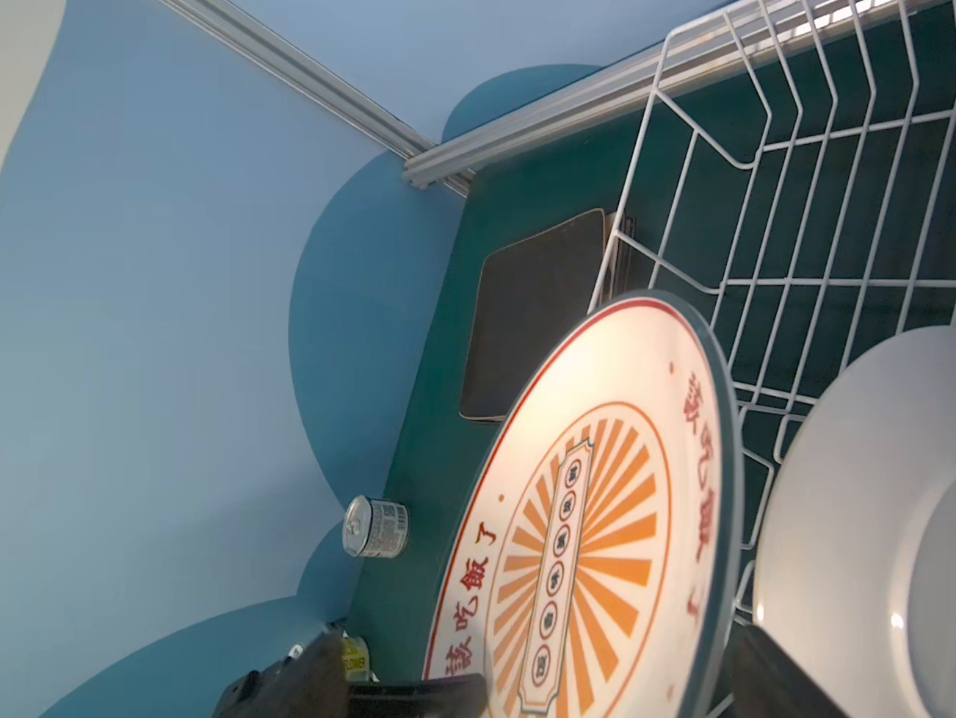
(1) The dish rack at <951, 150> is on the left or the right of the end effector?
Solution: From what I can see, right.
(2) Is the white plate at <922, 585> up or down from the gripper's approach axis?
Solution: It's down.
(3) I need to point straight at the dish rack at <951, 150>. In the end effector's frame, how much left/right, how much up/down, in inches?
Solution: Move 11.1 inches right and 2.4 inches up.
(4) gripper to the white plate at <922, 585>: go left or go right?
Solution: Right, judging by the image.
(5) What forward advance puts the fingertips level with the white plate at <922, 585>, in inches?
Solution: 2.2 inches.
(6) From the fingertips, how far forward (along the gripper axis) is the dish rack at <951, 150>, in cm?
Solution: I'd say 28.3 centimeters.
